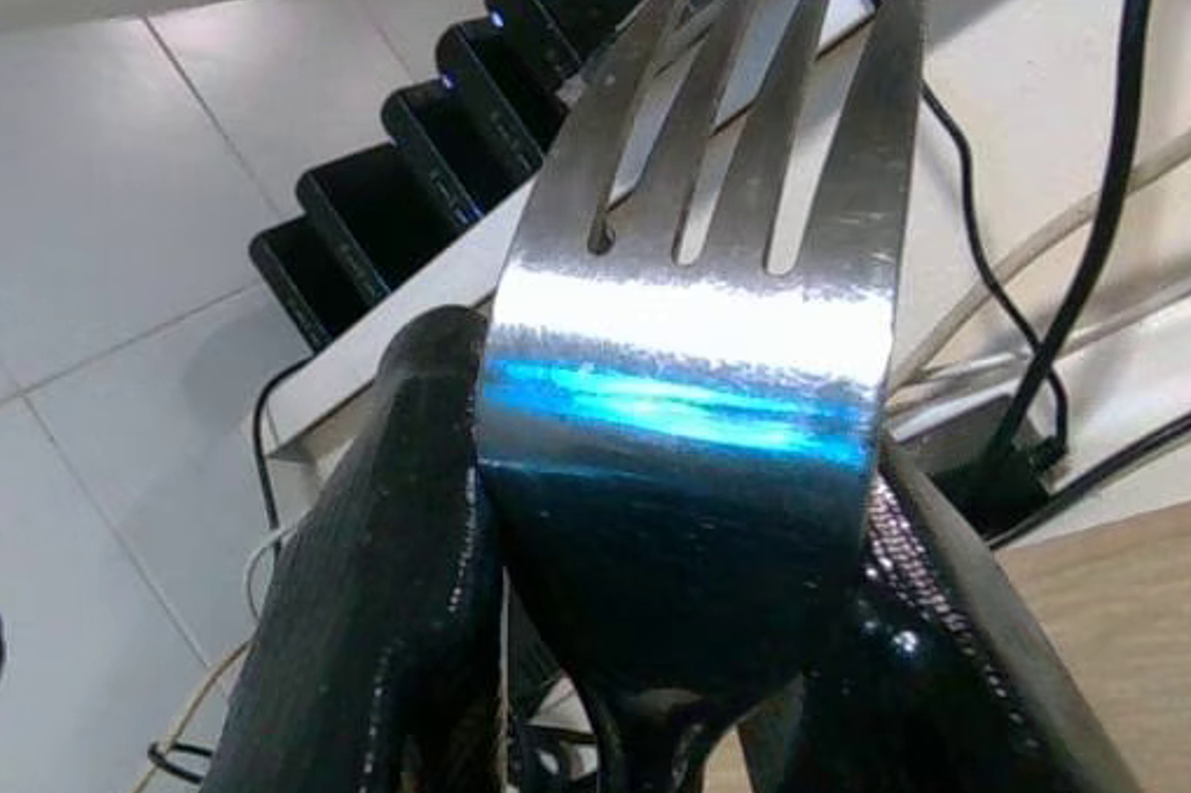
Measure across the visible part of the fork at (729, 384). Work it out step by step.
Actual size: about 2.7 cm
Edges: (485, 350), (879, 406)
Apparent size = sqrt((879 - 485)^2 + (406 - 350)^2) = 398 px
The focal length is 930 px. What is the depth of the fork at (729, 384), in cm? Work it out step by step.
Depth = focal length * actual size / apparent size = 930 * 2.7 / 398 = 6.3 cm
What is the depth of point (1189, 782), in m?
0.223
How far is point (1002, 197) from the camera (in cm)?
39.3
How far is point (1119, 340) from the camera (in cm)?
38.8
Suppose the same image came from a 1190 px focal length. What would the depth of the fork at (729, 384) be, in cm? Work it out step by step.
Depth = focal length * actual size / apparent size = 1190 * 2.7 / 398 = 8.1 cm
